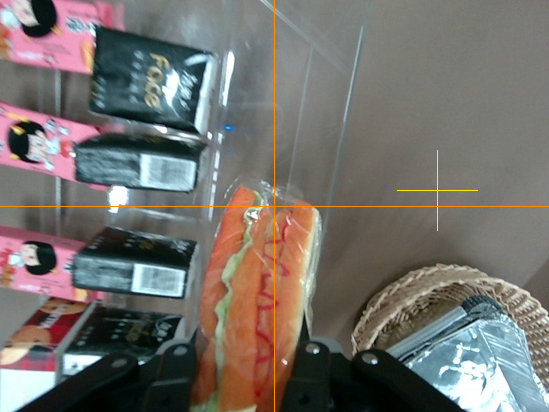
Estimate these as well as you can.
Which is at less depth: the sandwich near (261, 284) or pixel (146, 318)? The sandwich near (261, 284)
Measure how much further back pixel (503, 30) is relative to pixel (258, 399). Approx. 0.227 metres
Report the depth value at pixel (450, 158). Approx. 0.360 metres
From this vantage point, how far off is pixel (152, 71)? Approx. 0.206 metres
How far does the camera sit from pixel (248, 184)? Approx. 0.348 metres
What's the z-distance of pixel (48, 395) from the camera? Approx. 0.088 metres
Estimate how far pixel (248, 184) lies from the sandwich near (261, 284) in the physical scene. Approx. 0.227 metres
